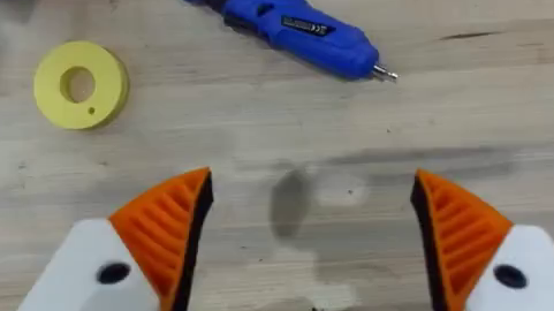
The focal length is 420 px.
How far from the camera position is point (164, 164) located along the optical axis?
437 millimetres

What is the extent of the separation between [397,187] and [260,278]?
16.5 centimetres

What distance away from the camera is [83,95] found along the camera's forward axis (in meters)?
0.445

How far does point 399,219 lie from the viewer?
0.413 metres

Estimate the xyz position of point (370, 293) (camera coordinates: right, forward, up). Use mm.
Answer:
(93, 414, -137)

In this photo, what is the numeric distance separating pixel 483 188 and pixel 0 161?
49.3cm

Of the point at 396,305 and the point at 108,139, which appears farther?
the point at 108,139

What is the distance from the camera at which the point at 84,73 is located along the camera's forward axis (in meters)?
0.444

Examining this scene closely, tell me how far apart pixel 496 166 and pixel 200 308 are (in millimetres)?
328

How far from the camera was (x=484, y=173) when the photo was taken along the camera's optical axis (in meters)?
0.407

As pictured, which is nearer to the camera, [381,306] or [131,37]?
[381,306]

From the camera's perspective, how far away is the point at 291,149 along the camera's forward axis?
42.6 cm

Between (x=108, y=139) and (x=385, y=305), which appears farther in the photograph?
(x=108, y=139)

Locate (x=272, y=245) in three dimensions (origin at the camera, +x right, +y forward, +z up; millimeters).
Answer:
(-4, 424, -91)

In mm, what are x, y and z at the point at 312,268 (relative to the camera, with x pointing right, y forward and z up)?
(36, 420, -114)

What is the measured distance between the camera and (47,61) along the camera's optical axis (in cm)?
43.6

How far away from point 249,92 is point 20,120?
241 millimetres

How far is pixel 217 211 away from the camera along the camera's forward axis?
1.408 ft

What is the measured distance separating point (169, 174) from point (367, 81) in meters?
0.222

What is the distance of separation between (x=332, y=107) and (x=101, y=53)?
0.237 metres

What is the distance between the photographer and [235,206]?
1.406ft
